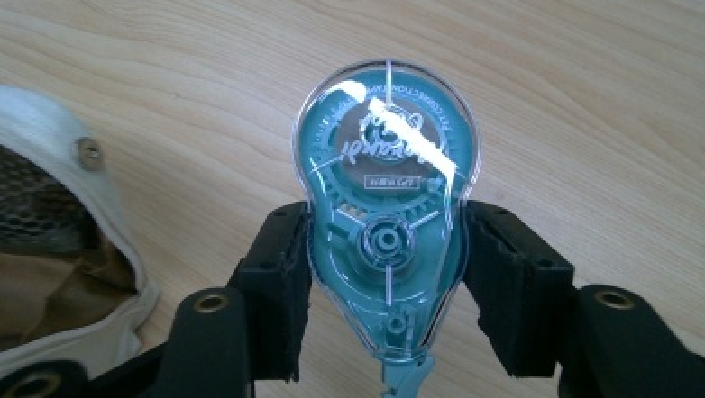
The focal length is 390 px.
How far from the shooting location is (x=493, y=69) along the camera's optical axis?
0.783ft

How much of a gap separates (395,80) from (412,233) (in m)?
0.037

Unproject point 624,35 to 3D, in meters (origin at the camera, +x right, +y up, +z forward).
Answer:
(0.174, 0.105, 0.250)

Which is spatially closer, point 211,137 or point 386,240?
point 386,240

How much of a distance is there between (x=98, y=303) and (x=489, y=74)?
0.239 metres

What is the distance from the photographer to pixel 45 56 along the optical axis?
0.238 m

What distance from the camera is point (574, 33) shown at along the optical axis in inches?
9.83

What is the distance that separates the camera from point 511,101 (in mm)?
230

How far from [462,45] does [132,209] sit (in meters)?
0.213

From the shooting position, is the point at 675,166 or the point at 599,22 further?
the point at 599,22

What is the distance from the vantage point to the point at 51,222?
0.154 metres

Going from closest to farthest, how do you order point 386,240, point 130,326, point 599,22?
point 386,240
point 130,326
point 599,22

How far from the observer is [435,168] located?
0.089 metres

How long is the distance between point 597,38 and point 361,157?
24.1 cm

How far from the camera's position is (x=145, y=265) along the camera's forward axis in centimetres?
19.1

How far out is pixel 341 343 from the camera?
0.179 m

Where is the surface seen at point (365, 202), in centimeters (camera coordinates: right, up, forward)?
(0.3, -0.1, 8.7)
